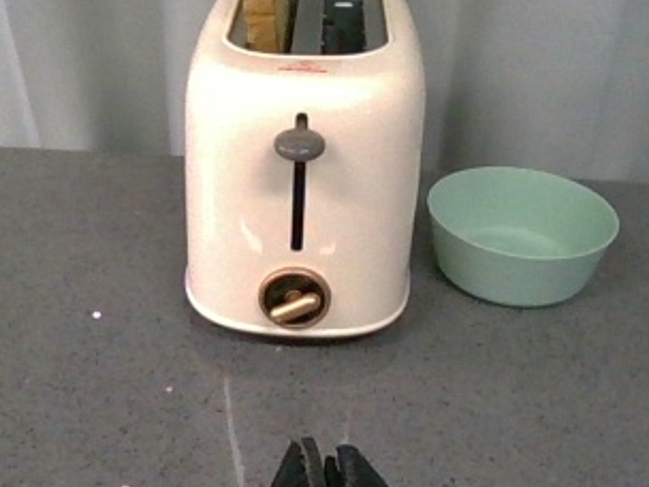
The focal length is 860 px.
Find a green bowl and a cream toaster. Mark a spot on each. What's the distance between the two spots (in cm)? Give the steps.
Green bowl: pixel (519, 231), depth ≈ 60.4 cm
Cream toaster: pixel (304, 163), depth ≈ 42.0 cm
Gap in the image plane ≈ 16.8 cm
Depth gap = 60.4 - 42.0 = 18.4 cm
Distance = sqrt(gap in the image plane^2 + depth gap^2) = sqrt(16.8^2 + 18.4^2) = 24.9 cm
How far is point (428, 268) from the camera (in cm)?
57.8
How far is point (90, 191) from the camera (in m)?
0.68
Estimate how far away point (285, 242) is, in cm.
45.0
